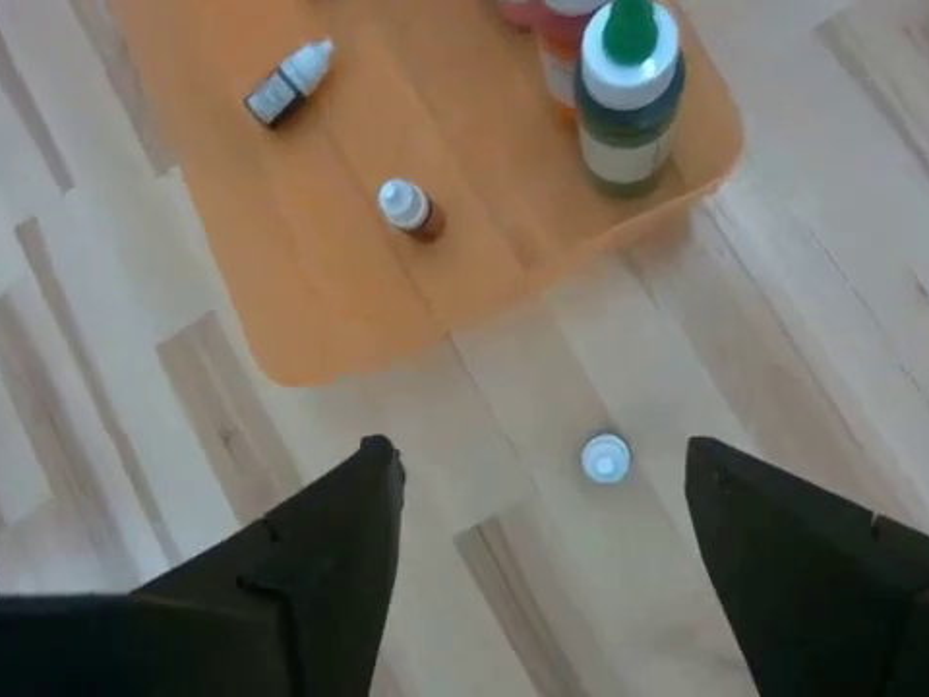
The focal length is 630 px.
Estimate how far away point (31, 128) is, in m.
0.334
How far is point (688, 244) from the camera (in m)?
0.266
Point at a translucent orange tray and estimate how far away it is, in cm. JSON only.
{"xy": [426, 113], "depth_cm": 29.1}
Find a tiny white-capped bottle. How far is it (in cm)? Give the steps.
Location: (293, 80)
Opposite edges: (256, 117), (332, 42)
Apparent size = √((332 − 256)² + (117 − 42)²) = 107 px
Actual size ≈ 4.9 cm
Depth = focal length × actual size ÷ apparent size = 630 × 4.9 ÷ 107 = 28.9 cm
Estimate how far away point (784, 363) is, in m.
0.257
